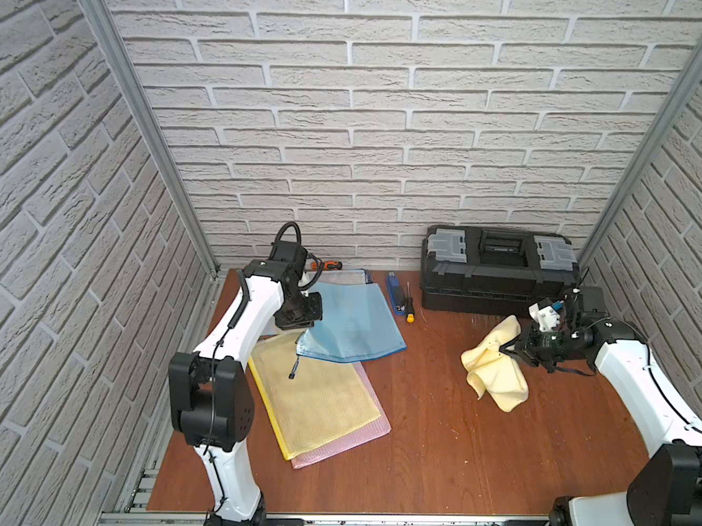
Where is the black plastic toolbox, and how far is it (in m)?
(471, 269), 0.996 m
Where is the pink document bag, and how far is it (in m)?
(380, 428), 0.895 m
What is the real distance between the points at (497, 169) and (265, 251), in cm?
72.9
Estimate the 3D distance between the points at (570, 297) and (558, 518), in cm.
38.9
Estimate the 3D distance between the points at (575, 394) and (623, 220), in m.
0.501
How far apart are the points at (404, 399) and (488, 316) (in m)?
0.363
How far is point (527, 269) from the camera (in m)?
0.991
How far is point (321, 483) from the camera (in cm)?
82.8
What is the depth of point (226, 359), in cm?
50.8
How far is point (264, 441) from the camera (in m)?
0.885
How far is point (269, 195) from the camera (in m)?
1.071
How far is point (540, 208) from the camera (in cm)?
110.4
